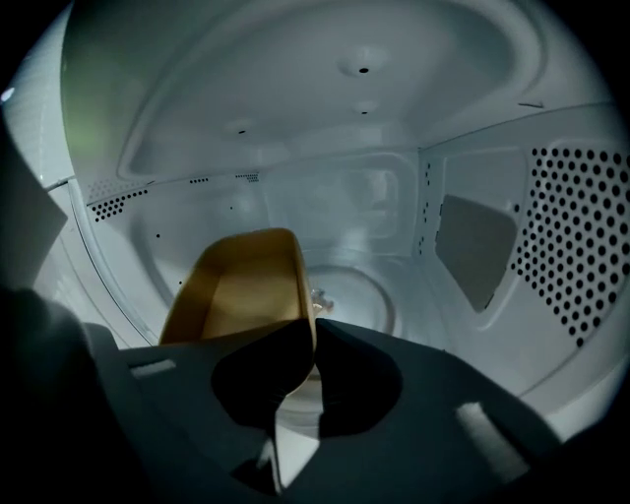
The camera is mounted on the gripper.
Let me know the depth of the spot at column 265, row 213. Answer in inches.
11.5 inches
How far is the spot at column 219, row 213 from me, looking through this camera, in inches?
7.9 inches
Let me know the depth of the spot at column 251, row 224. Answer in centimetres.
26.4 centimetres
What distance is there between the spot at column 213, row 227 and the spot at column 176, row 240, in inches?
2.4 inches
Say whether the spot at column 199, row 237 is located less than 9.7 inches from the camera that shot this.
yes
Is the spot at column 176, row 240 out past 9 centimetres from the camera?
yes
